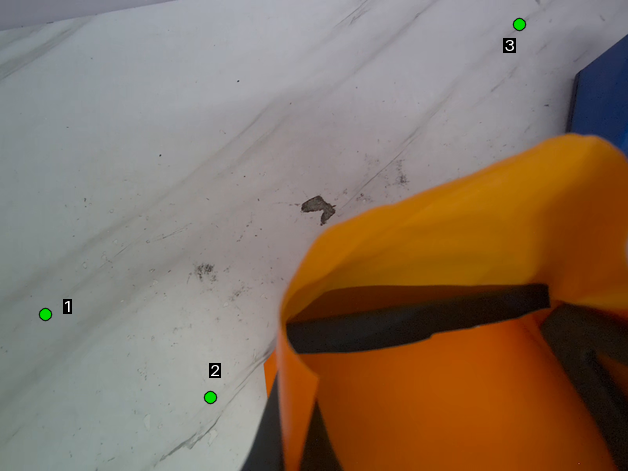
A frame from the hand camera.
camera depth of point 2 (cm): 21.8
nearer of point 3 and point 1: point 1
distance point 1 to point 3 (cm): 56.8
